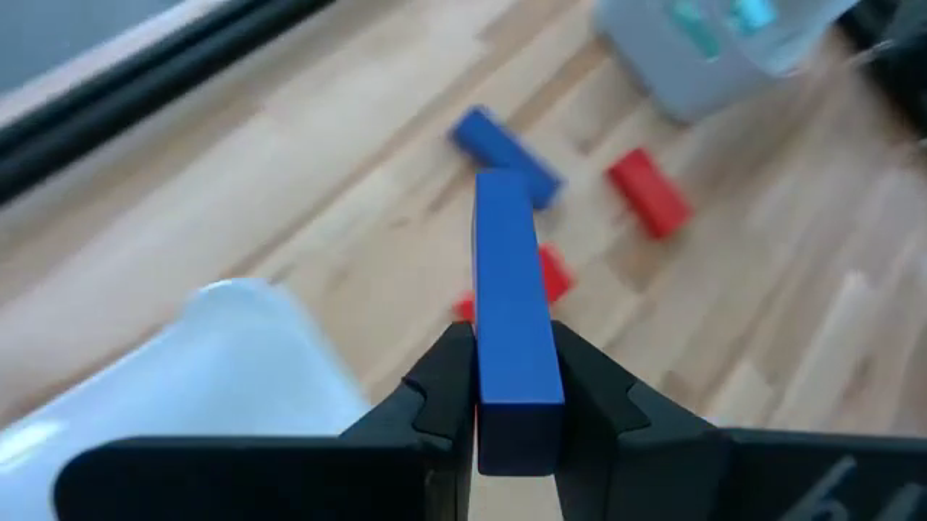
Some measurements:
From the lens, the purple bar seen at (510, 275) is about 9.9 cm away.
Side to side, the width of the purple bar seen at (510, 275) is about 1.4 cm.
